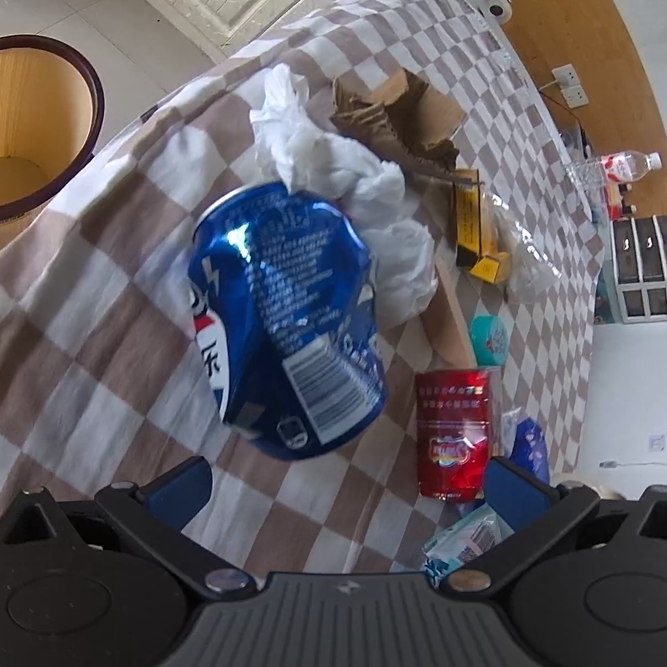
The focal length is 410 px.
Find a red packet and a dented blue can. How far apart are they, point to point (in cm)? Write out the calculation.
Red packet: pixel (452, 431), depth ≈ 26.1 cm
Dented blue can: pixel (288, 321), depth ≈ 14.3 cm
Offset across the image ≈ 10.7 cm
Depth offset = 26.1 - 14.3 = 11.8 cm
Straight-line distance = √(offset across the image² + depth offset²) = √(10.7² + 11.8²) = 15.9 cm
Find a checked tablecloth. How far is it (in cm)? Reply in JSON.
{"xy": [45, 348], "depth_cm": 12.0}
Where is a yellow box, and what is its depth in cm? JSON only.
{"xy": [475, 227], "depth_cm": 31.3}
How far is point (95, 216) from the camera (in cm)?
13.3
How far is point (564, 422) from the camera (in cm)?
54.7
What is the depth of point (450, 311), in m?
0.276
